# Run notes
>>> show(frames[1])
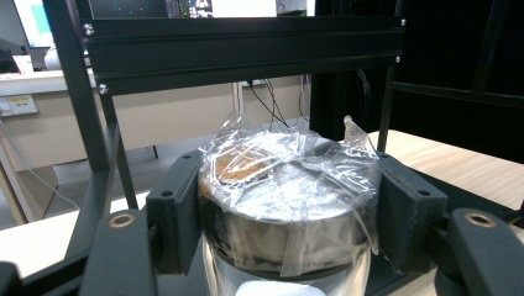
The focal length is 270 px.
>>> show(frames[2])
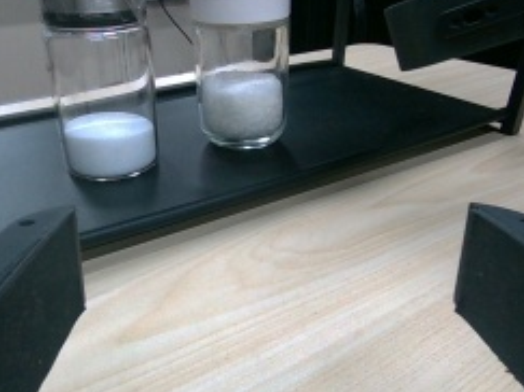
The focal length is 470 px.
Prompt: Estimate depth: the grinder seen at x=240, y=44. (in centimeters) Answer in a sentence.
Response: From the look of it, the grinder seen at x=240, y=44 is 26.6 cm from the camera.

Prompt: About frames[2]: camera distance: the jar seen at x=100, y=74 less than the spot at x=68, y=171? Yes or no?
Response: Yes.

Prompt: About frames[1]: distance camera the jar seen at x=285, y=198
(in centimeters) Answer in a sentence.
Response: The jar seen at x=285, y=198 appears at a camera distance of 7.3 cm.

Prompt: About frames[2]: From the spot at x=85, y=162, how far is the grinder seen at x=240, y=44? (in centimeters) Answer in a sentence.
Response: The estimated distance from the grinder seen at x=240, y=44 to the spot at x=85, y=162 is 11.2 cm.

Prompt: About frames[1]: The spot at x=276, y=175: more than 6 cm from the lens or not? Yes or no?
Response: Yes.

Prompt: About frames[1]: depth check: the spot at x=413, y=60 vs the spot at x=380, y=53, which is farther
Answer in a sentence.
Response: Checking the spot at x=413, y=60 against the spot at x=380, y=53, the farther from the camera turns out to be the spot at x=413, y=60.

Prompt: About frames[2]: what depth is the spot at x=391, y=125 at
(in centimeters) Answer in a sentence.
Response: The spot at x=391, y=125 lies at roughly 35.1 cm from the camera.

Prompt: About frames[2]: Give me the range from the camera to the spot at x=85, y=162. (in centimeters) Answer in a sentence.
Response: Measured from the camera, the spot at x=85, y=162 is 26.2 cm away.

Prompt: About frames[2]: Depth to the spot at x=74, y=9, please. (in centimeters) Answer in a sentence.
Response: Relative to the camera, the spot at x=74, y=9 sits at a depth of 22.1 cm.

